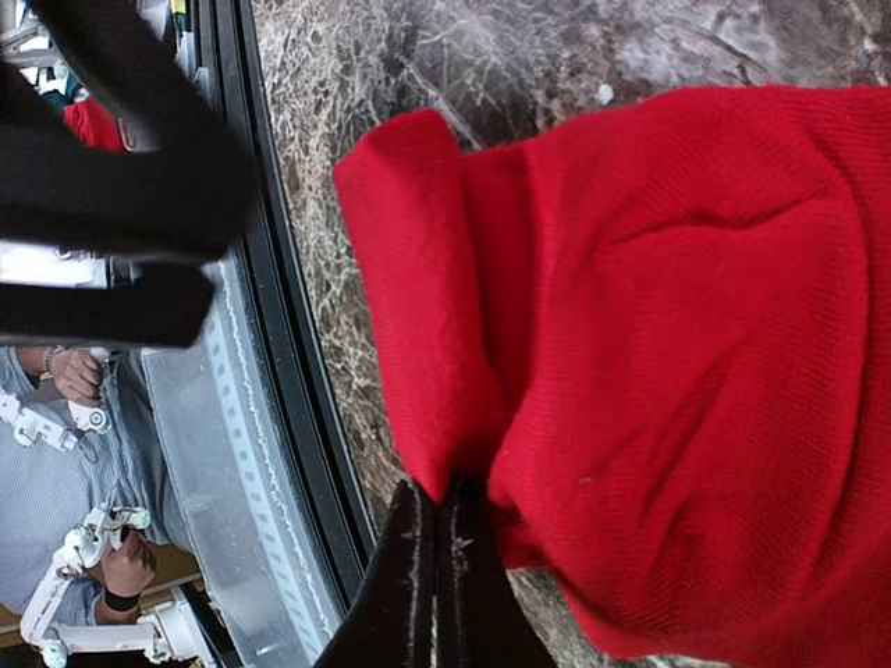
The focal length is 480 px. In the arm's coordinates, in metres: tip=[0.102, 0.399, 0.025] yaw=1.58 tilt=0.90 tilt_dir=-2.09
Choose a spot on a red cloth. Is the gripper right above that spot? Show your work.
Red cloth: at (632, 302)
Where the gripper would land: (499, 475)
Offset right in the picture ≈ 0.030 m
Offset up in the picture ≈ 0.038 m
Picture right, in the arm's axes = (cos(yaw), sin(yaw)) = (cos(1.58), sin(1.58)) = (-0.009, 1.000)
Picture up, in the arm's axes = (-sin(yaw), cos(yaw)) = (-1.000, -0.009)
Move = offset right × picture right + offset up × picture up = 0.030 × (-0.009, 1.000) + 0.038 × (-1.000, -0.009) = (-0.038, 0.030) m
Target = tip + move = (0.102, 0.399) + (-0.038, 0.030) = (0.064, 0.429) m
Distance to move = √((-0.038)² + 0.030²) = 0.048 m
Lined up (within 0.02 m)? 0.048 ≥ 0.02, so no
